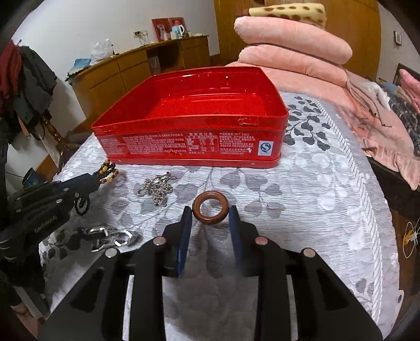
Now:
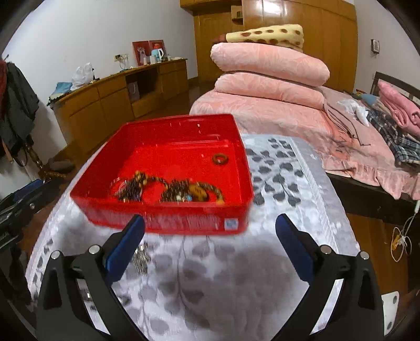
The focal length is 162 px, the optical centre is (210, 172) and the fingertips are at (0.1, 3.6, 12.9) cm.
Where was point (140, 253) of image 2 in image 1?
[162, 183]
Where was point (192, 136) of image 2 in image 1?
[220, 88]
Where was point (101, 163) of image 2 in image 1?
[126, 106]
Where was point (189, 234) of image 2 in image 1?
[218, 165]
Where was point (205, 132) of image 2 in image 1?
[233, 85]
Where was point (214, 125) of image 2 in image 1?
[243, 78]
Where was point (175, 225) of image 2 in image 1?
[205, 146]
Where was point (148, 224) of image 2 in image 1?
[174, 149]
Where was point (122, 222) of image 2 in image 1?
[145, 149]
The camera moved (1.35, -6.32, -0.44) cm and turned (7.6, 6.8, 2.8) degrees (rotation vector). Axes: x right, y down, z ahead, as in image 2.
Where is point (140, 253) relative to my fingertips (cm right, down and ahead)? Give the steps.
Match in image 1: (162, 183)
Lens distortion: too large to triangulate
Depth by eye: about 17.2 cm
Right of the camera: about -8.8 cm
Down from the camera: about 10.3 cm
From the fingertips = (right, down, depth) - fingertips = (-8.8, 10.3, 17.2) - (0.1, 3.6, 12.9) = (-8.9, 6.7, 4.3) cm
Between the fingers? no
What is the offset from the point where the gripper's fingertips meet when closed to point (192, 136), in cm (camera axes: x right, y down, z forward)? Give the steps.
Match in image 1: (220, 88)
Lens distortion: too large to triangulate
Depth by eye: about 34.8 cm
Right of the camera = (x - centre x) * depth / focal length = (192 - 210) * 34.8 / 162 = -3.9 cm
Down from the camera = (y - centre y) * depth / focal length = (136 - 172) * 34.8 / 162 = -7.7 cm
From the fingertips = (right, down, depth) - fingertips = (-3.9, -7.7, 34.8) - (0.1, 3.6, 12.9) = (-4.0, -11.3, 21.9) cm
Between the fingers? no
